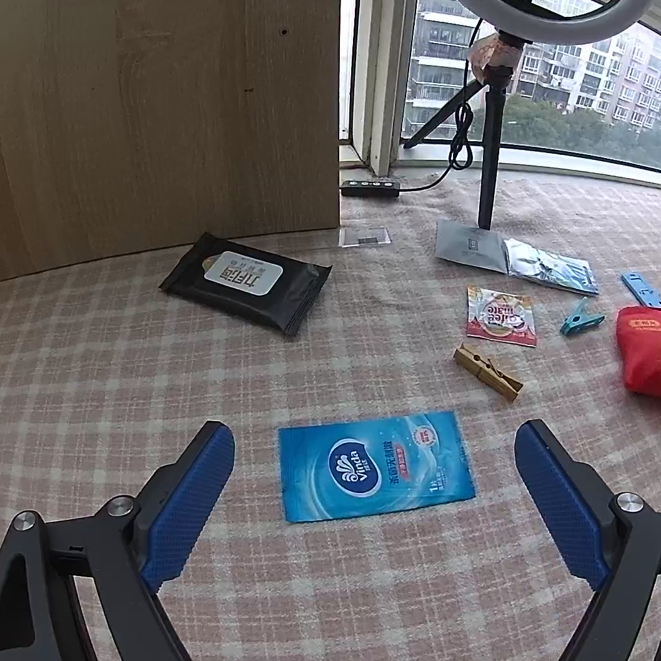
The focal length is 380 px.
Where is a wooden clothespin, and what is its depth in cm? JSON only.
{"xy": [466, 356], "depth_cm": 28.7}
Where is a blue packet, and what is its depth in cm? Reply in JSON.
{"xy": [389, 463], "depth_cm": 23.7}
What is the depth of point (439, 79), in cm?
45.0
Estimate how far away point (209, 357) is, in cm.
28.2
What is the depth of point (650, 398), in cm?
28.1
